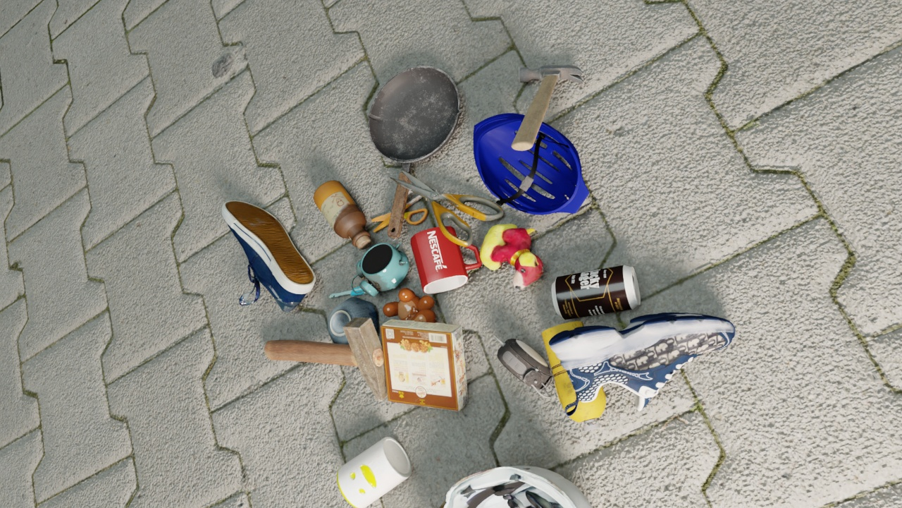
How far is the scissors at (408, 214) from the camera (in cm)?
126.8
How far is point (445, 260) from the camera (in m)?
1.123
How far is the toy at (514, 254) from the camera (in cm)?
112.2
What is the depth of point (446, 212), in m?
1.171
